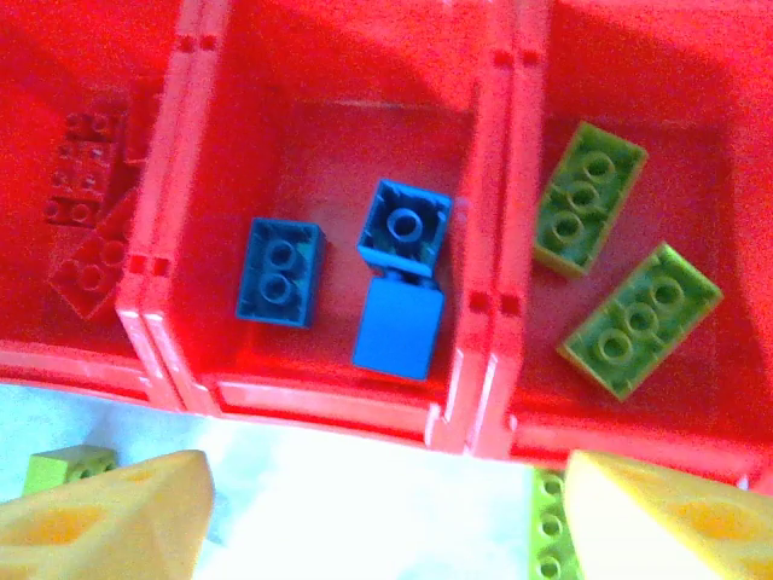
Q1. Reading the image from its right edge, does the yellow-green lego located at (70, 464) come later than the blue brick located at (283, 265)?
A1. Yes.

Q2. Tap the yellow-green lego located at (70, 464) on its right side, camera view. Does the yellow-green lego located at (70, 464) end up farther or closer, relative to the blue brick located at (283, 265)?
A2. Farther.

